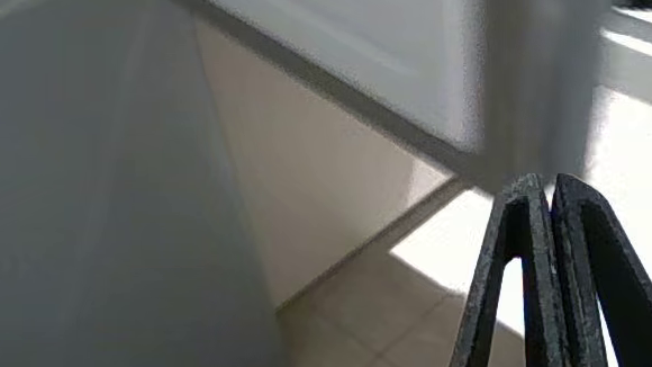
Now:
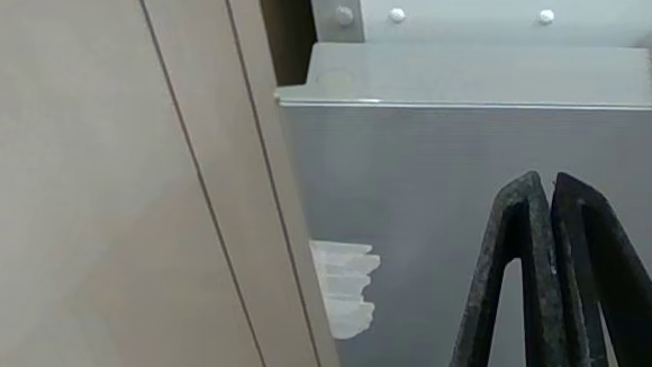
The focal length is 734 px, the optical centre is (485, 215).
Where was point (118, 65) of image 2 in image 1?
out of view
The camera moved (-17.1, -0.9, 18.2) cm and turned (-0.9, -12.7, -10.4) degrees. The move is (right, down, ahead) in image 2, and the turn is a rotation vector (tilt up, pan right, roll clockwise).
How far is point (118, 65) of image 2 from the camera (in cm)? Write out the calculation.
In image 1: out of view, so can't triangulate
Estimated depth: about 44.8 cm
